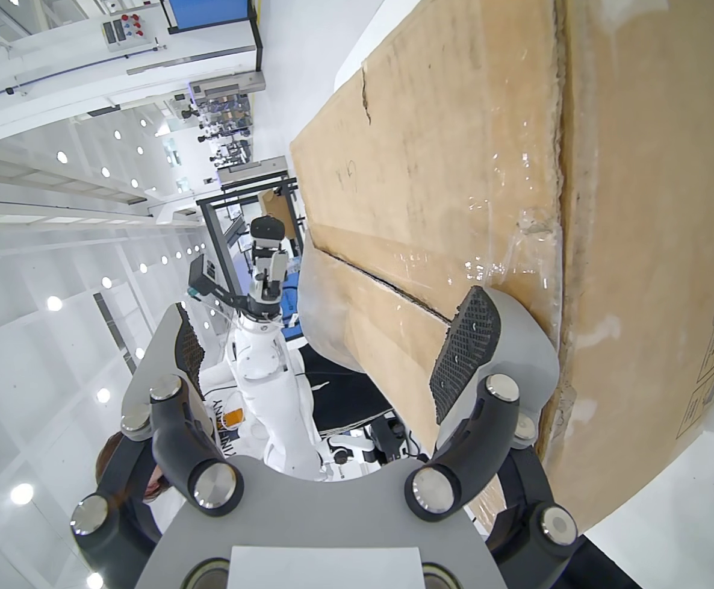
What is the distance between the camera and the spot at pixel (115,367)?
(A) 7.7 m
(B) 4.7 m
B
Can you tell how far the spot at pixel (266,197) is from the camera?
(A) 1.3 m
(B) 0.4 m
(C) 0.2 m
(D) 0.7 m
A
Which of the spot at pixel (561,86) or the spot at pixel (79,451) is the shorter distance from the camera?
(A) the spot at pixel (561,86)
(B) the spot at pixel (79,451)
A
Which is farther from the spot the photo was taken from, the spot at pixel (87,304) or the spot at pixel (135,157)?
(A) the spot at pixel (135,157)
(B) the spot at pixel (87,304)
A
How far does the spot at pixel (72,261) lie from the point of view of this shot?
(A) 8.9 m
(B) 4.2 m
B
